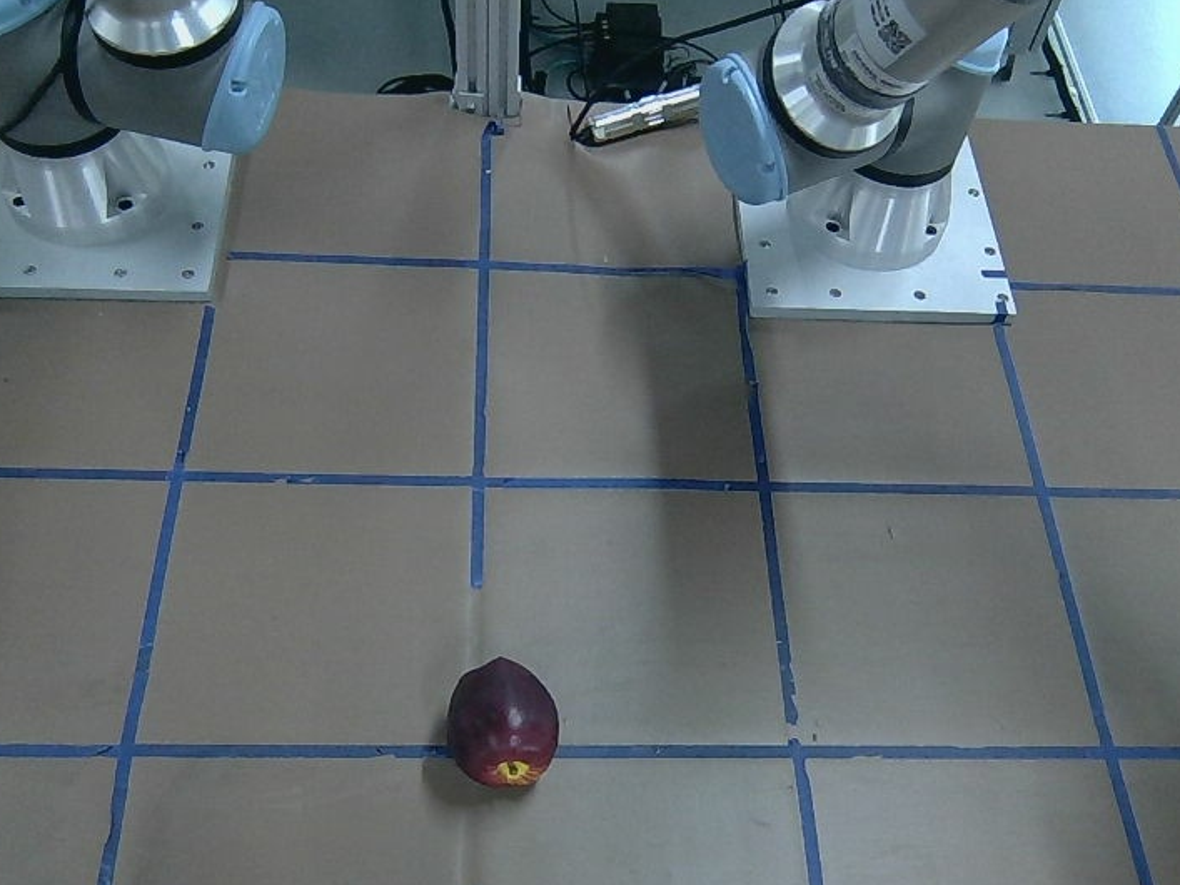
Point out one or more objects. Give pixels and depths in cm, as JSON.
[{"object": "aluminium frame post", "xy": [488, 2], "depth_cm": 109.0}]
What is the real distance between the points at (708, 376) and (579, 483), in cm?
16.4
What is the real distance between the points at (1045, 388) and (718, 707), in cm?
45.0
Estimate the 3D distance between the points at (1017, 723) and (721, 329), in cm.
43.2
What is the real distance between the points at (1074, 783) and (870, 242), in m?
0.52
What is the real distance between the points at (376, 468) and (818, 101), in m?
0.45
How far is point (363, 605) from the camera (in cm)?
90.9
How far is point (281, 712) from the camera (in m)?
0.86
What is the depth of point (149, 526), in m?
0.94
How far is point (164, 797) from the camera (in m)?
0.83
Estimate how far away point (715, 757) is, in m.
0.86
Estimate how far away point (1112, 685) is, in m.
0.90
